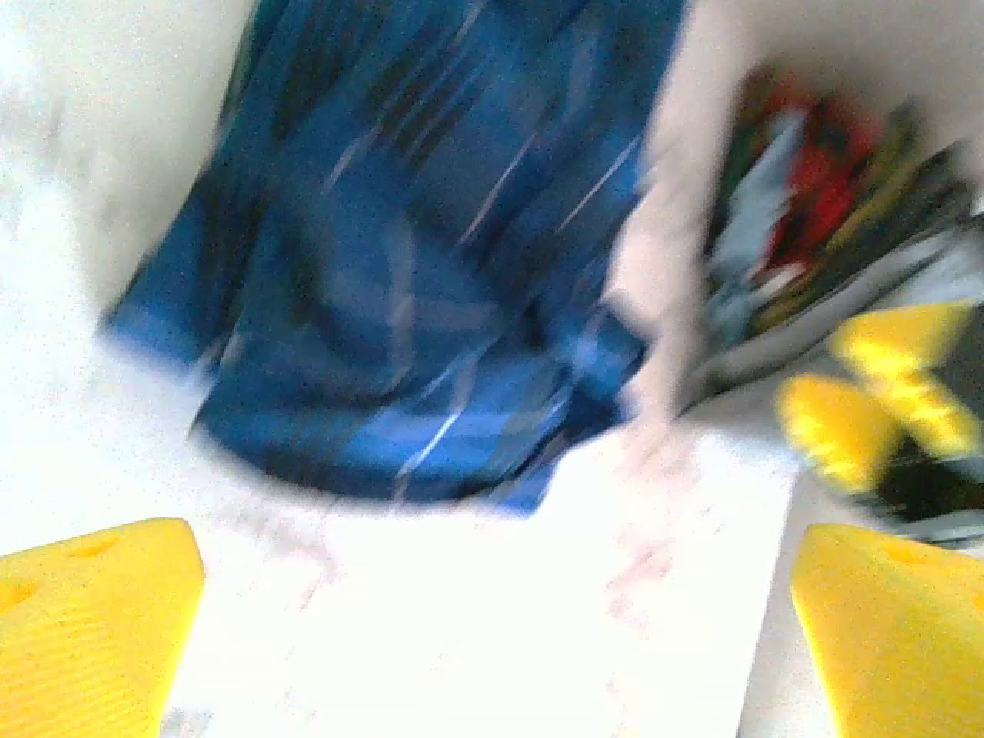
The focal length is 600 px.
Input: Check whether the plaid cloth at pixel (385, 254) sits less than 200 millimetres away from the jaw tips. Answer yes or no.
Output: Yes
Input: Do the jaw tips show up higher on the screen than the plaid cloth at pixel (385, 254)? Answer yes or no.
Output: No
